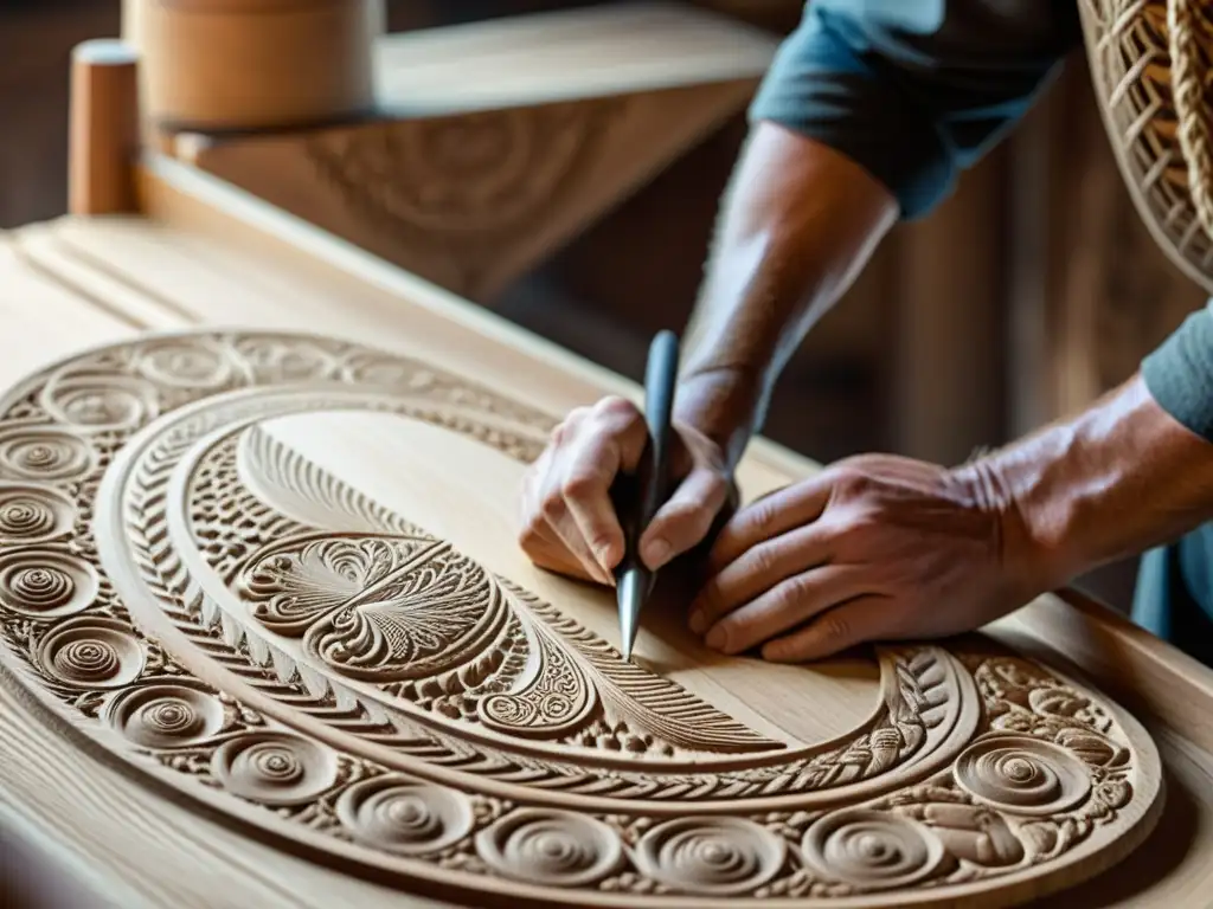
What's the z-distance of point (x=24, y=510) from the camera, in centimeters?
The depth is 133.0 centimeters.
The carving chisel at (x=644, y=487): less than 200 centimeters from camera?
yes
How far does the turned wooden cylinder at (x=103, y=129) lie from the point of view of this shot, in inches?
70.0 inches or so.
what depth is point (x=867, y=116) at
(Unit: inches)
Estimated at 60.0 inches.
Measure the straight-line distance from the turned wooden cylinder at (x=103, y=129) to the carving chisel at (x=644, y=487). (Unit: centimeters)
roughly 62.1 centimeters
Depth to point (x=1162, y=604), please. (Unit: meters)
1.456 meters.
